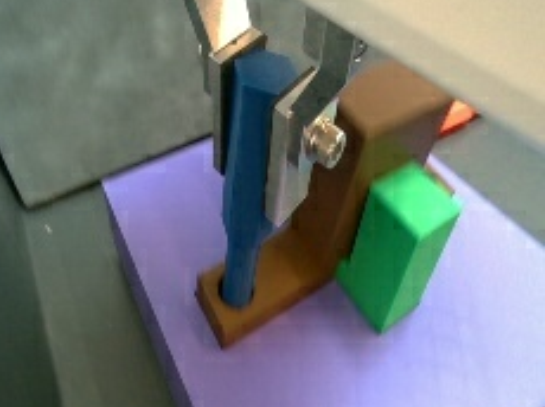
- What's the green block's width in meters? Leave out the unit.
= 0.039
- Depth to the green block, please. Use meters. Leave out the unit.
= 0.164
